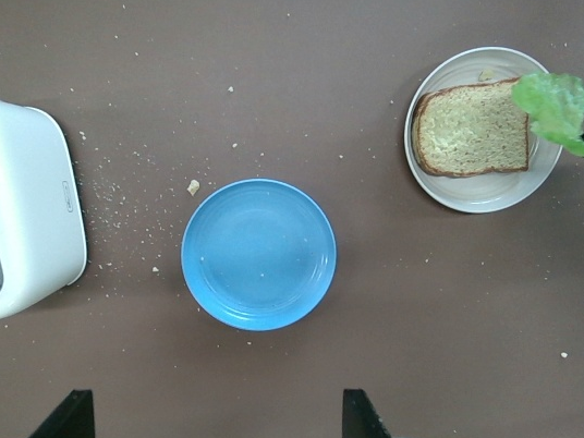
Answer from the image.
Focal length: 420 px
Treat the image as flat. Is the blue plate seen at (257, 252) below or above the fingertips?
In the image, the blue plate seen at (257, 252) is above the fingertips.
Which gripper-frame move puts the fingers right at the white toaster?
It's 211 mm to the left, 87 mm up and 246 mm forward.
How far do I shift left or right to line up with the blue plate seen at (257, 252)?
24 mm to the right.
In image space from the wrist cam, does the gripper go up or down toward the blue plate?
Up, in the image.
